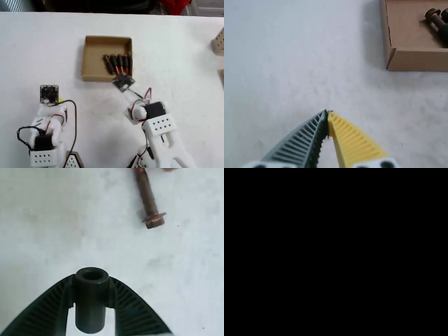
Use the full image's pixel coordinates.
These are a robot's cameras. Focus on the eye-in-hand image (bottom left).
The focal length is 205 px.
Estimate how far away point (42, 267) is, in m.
0.18
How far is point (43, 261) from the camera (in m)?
0.18
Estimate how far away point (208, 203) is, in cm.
19.0
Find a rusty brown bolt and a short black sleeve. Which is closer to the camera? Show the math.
Rusty brown bolt: at (144, 187), depth ≈ 17.4 cm
Short black sleeve: at (90, 310), depth ≈ 12.0 cm
Comparison: 12.0 < 17.4
Answer: short black sleeve
